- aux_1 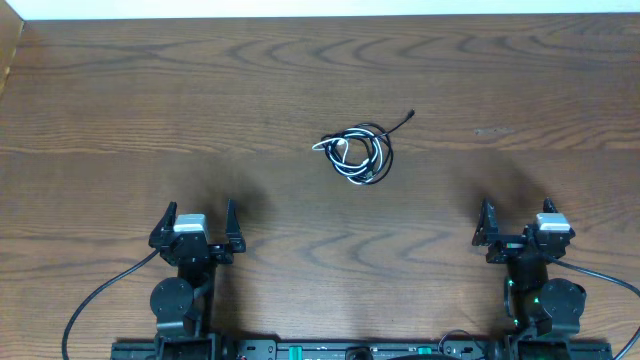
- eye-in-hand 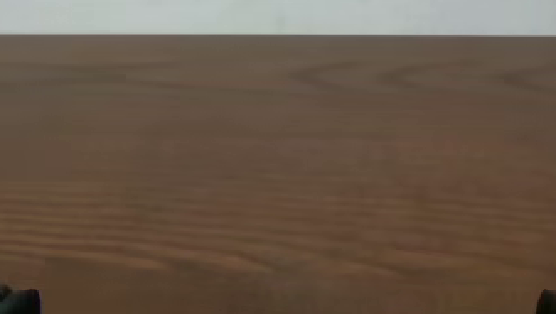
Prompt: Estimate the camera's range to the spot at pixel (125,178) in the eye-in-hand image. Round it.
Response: approx. 16 inches

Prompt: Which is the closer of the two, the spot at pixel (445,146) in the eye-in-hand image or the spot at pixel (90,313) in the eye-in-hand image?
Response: the spot at pixel (90,313) in the eye-in-hand image

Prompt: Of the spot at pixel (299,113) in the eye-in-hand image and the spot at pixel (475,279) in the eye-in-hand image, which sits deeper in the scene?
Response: the spot at pixel (299,113) in the eye-in-hand image

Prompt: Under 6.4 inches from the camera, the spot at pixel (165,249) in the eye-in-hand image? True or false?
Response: false

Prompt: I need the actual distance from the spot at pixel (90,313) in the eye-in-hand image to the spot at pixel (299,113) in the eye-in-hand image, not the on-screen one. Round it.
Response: approx. 9 inches

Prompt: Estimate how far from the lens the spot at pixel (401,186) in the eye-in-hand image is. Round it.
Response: approx. 15 inches

